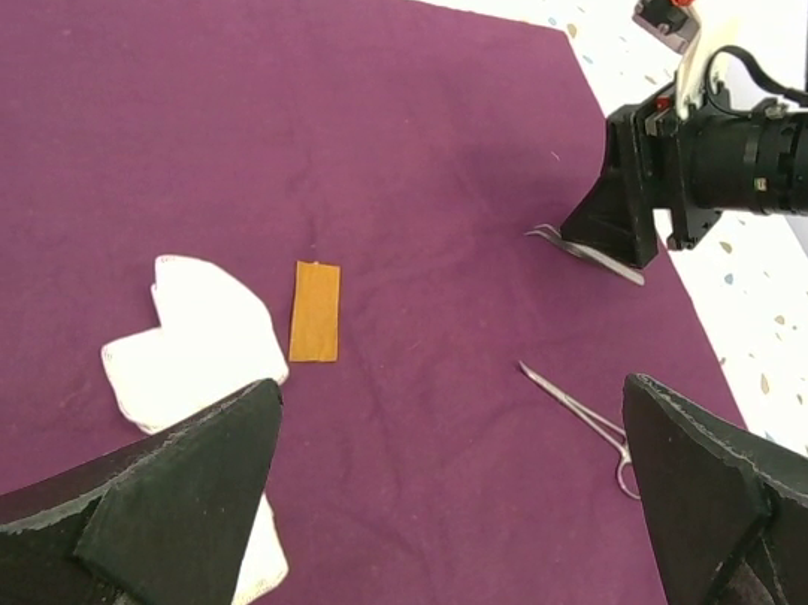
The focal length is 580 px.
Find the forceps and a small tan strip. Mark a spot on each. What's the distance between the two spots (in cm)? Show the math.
Forceps: at (581, 413), depth ≈ 38.7 cm
Small tan strip: at (314, 309), depth ≈ 31.6 cm
Gap in the image plane ≈ 17.2 cm
Depth gap = 38.7 - 31.6 = 7.1 cm
Total distance = sqrt(gap in the image plane^2 + depth gap^2) = sqrt(17.2^2 + 7.1^2) = 18.6 cm
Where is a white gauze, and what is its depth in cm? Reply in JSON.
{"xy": [199, 338], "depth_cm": 27.0}
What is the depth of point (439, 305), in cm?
36.3
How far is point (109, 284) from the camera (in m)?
0.269
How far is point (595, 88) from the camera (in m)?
0.566
